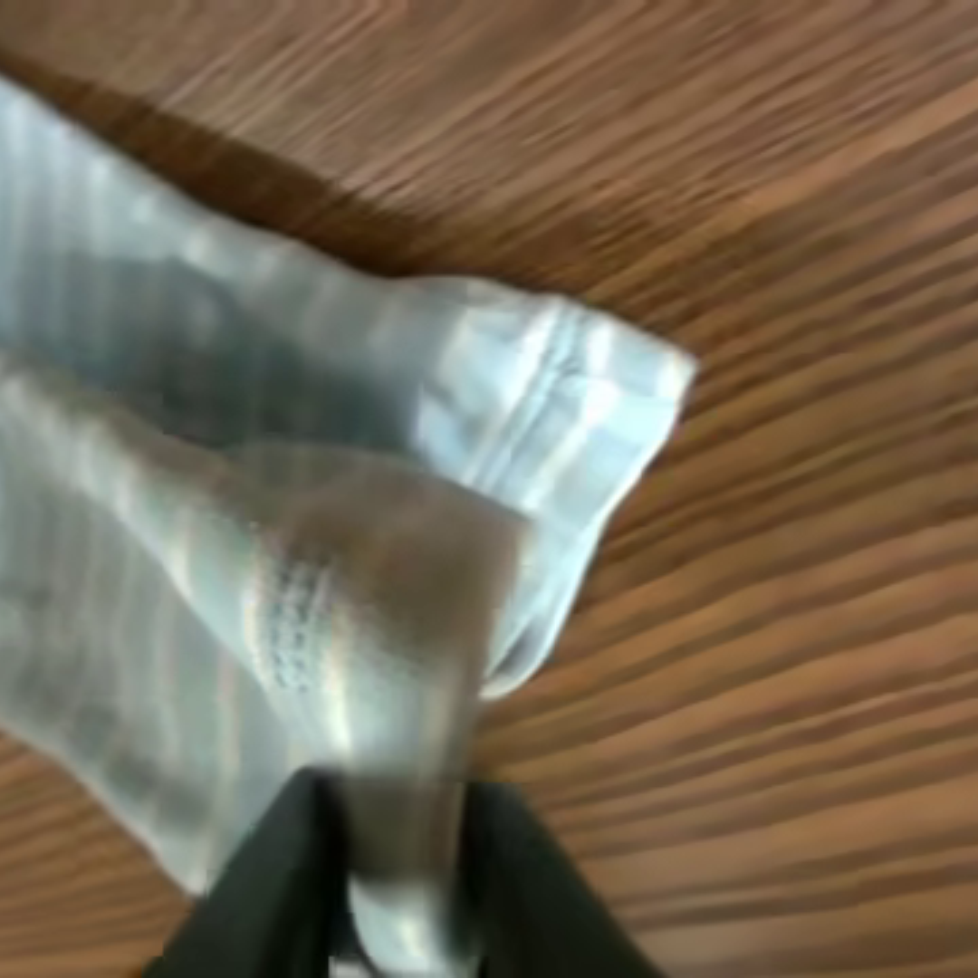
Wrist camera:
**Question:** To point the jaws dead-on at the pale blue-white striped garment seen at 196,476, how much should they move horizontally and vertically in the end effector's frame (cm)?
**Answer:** 3.5 to the left, then 1.5 up

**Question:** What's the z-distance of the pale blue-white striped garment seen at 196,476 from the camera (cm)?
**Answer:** 13.9

